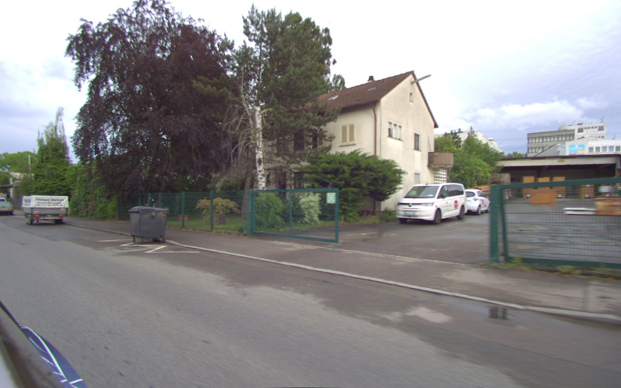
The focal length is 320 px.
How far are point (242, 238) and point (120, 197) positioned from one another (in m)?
11.6

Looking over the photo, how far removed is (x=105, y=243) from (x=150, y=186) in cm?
712

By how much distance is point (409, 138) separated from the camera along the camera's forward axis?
21820 millimetres

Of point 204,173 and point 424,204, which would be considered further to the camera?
point 204,173

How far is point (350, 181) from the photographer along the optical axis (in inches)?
594

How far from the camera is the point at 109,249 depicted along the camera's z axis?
1005 centimetres

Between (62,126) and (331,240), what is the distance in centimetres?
4003

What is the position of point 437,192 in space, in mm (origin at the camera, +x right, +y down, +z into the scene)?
(6693, -10, 16377)

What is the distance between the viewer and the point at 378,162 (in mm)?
15781

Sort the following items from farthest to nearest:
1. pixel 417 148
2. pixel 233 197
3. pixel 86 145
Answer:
1. pixel 233 197
2. pixel 417 148
3. pixel 86 145

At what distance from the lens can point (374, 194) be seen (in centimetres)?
1688

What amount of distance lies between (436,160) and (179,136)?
18071 mm

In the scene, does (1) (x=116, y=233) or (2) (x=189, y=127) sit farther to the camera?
(2) (x=189, y=127)

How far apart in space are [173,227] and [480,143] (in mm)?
36064

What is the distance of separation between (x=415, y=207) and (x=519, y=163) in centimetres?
3281

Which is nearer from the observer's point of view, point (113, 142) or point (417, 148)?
point (113, 142)

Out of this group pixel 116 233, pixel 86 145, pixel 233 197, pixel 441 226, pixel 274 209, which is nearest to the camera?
pixel 274 209

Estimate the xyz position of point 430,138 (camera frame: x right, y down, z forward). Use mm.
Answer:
(9516, -4015, 24663)

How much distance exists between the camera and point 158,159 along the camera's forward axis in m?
18.2

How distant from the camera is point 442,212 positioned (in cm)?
1511

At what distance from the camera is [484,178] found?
101ft

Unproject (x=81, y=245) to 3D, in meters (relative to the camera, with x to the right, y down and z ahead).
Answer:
(-7.66, 1.76, 11.03)

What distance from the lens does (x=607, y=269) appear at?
226 inches
